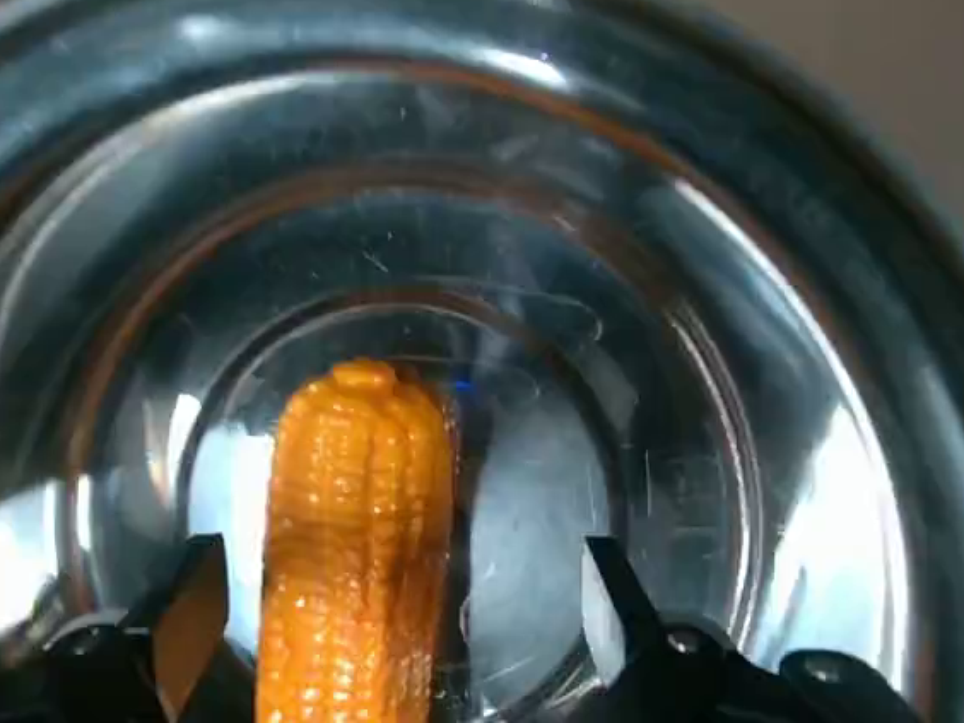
To be in line with the orange corn cob, the fingertips should slide 1.1cm left.
Per the wrist feed, pointing the jaws at the orange corn cob needs a move up.
